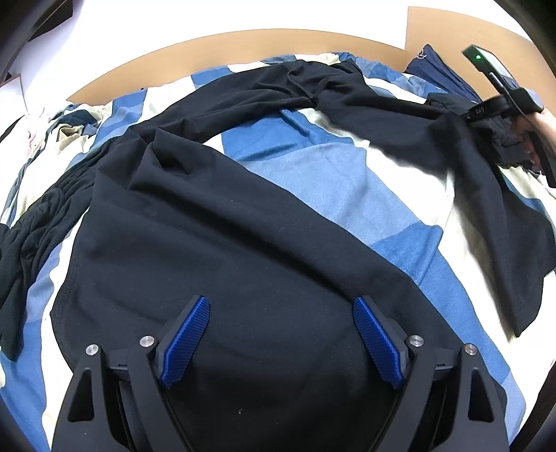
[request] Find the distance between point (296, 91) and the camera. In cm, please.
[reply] 34.3 cm
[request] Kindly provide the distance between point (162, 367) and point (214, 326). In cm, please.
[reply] 5.1 cm
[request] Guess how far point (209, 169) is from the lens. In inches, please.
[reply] 7.3 in
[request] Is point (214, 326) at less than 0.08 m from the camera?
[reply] no
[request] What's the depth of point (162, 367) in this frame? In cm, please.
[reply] 5.5 cm
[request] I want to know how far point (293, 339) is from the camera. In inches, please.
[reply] 4.0 in
